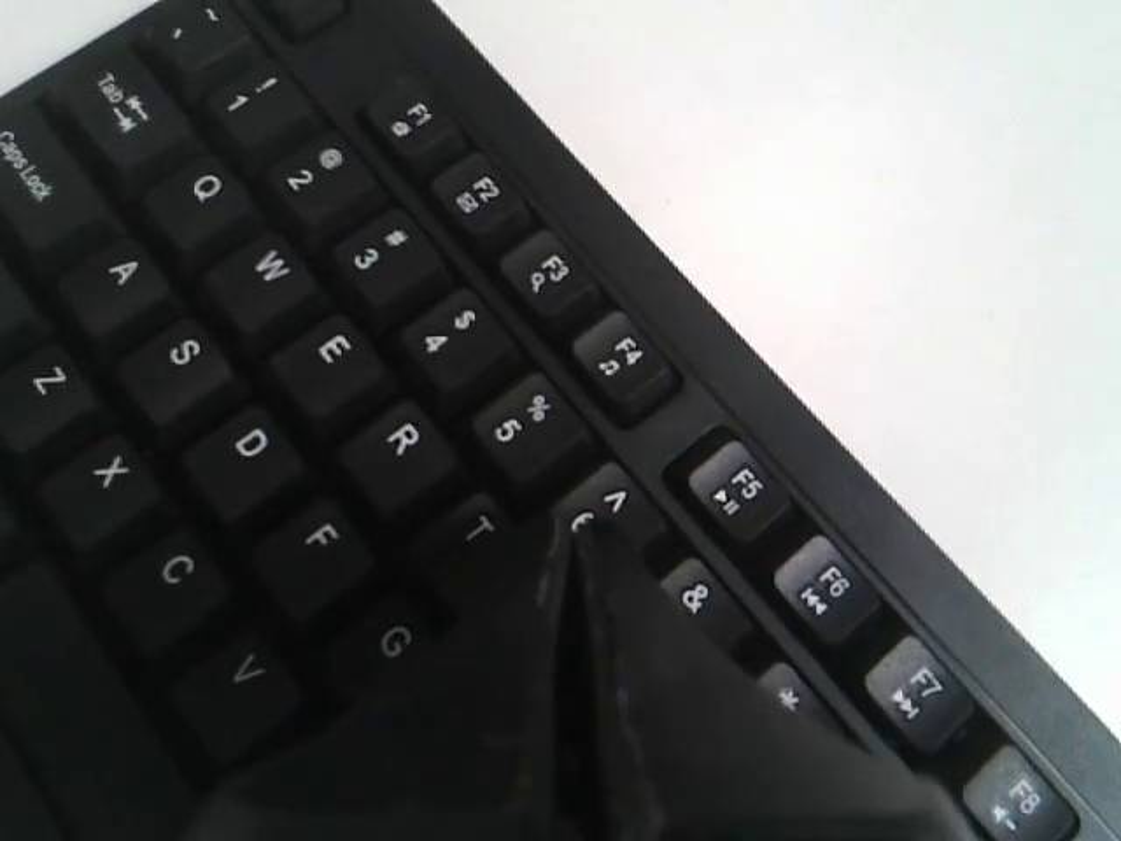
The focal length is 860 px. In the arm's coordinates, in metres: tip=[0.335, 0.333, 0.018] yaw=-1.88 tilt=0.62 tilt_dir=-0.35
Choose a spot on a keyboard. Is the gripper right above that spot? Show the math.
Keyboard: pixel (337, 332)
Spot straight below the gripper: (566, 628)
Offset right in the image ≈ -0.038 m
Offset up in the image ≈ 0.046 m
Image right, in the arm's axes = (cos(yaw), sin(yaw)) = (cos(-1.88), sin(-1.88)) = (-0.304, -0.953)
Image up, in the arm's axes = (-sin(yaw), cos(yaw)) = (0.953, -0.304)
Move = offset right * image right + offset up * image up = -0.038 * (-0.304, -0.953) + 0.046 * (0.953, -0.304) = (0.055, 0.022) m
Target = tip + move = (0.335, 0.333) + (0.055, 0.022) = (0.390, 0.355) m
Distance to move = sqrt(0.055^2 + 0.022^2) = 0.059 m
Lined up (within 0.02 m)? 0.059 >= 0.02, so no
